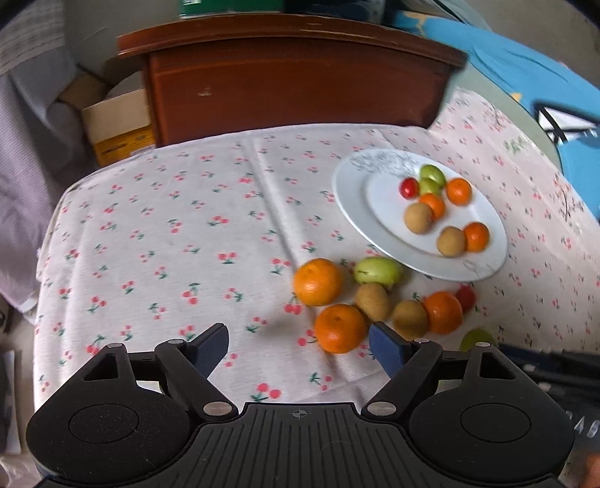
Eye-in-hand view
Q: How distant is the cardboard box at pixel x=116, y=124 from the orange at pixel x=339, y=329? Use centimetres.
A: 46.7
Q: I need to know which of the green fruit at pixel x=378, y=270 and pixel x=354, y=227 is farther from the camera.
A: pixel x=354, y=227
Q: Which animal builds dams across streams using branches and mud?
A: The beaver
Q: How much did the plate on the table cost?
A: I can't tell the plate's price from a photo.
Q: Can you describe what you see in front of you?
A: My black gripper is over a table with a patterned cloth, where assorted small round produce sits both on a plate and loose beside it.
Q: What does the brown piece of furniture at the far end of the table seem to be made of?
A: Polished wood
